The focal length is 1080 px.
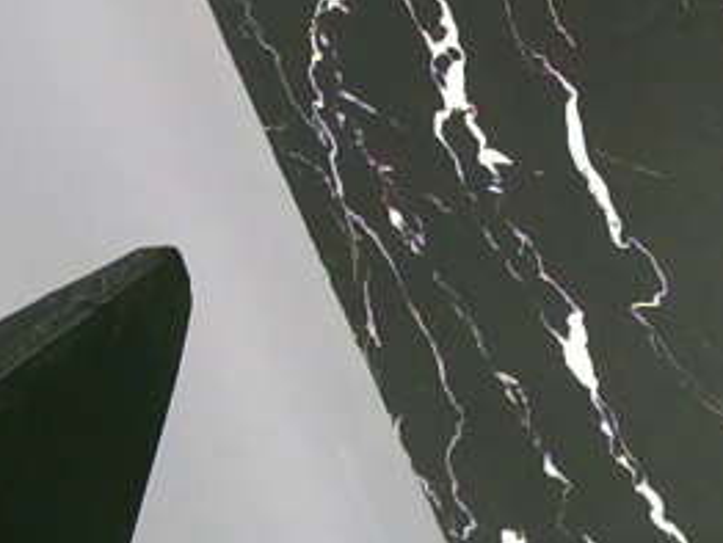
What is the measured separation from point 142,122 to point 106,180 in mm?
31

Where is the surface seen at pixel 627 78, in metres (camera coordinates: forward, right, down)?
(0.298, 0.076, -0.055)

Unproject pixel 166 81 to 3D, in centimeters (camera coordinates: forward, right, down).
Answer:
(48.3, -8.5, -8.5)

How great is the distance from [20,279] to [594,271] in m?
0.227

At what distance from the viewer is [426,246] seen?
0.388m

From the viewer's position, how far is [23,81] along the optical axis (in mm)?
448

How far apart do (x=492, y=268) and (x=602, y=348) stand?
0.048m

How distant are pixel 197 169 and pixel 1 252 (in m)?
0.091

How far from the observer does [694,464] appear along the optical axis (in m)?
0.336

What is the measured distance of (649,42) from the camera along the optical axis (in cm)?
28.8

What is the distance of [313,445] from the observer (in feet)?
1.631

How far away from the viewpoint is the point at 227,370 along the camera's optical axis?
0.480 metres

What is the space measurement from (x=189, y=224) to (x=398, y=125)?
0.140 metres

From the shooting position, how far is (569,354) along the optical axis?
0.357 meters

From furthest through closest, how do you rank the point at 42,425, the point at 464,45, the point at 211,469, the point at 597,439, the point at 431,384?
1. the point at 211,469
2. the point at 431,384
3. the point at 597,439
4. the point at 464,45
5. the point at 42,425

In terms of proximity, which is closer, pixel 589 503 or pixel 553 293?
pixel 553 293

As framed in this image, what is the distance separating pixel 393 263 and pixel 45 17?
0.183 metres

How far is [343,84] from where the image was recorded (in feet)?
1.271

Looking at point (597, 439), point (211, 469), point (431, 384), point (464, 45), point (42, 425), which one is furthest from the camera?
point (211, 469)

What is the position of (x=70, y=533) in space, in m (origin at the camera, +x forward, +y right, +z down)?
(0.118, -0.029, 0.026)

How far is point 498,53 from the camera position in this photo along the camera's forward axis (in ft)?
1.081

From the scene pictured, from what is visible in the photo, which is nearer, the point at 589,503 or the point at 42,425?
the point at 42,425
